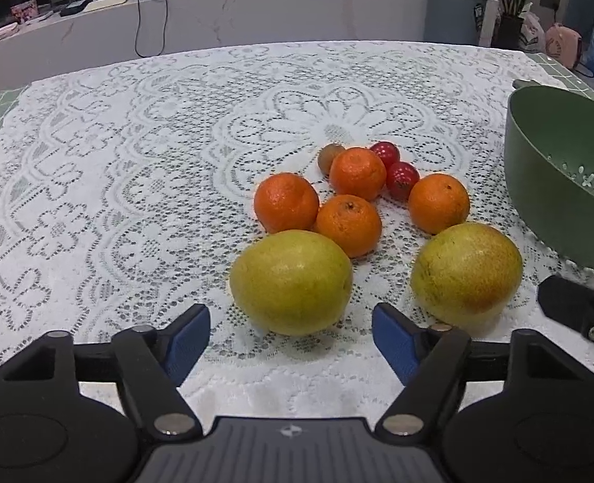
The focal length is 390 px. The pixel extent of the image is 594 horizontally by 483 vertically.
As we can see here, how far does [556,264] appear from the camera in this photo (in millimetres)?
261

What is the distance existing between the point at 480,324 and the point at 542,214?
9.6 centimetres

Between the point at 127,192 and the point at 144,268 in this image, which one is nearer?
the point at 144,268

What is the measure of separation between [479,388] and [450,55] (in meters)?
0.540

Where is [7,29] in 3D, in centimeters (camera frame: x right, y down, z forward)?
(-134.0, -95.6, 122.0)

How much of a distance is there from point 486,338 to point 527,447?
0.649ft

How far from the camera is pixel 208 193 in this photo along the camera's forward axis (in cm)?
31.7

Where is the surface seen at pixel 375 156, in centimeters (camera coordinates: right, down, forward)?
(6.1, -6.5, 29.1)

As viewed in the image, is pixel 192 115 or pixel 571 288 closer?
pixel 571 288

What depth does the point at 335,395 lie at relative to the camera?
0.206 m

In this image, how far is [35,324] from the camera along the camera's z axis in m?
0.227

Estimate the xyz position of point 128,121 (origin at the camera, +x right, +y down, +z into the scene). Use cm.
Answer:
(-19.3, -13.5, 40.1)

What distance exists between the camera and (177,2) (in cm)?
128.1

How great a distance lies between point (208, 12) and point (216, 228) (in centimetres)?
141.4

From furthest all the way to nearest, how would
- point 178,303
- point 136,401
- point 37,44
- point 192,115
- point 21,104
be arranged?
point 37,44 > point 21,104 > point 192,115 > point 178,303 > point 136,401

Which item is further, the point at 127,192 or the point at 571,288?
the point at 127,192

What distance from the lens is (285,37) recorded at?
1.474 meters

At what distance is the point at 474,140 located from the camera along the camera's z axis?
0.374 meters

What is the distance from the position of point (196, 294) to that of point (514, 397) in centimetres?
21.6

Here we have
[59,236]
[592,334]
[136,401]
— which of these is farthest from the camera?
[59,236]

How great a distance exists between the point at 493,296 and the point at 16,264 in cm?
34.8

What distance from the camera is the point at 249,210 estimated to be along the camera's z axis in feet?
0.997

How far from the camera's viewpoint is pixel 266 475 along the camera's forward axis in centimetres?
5.1
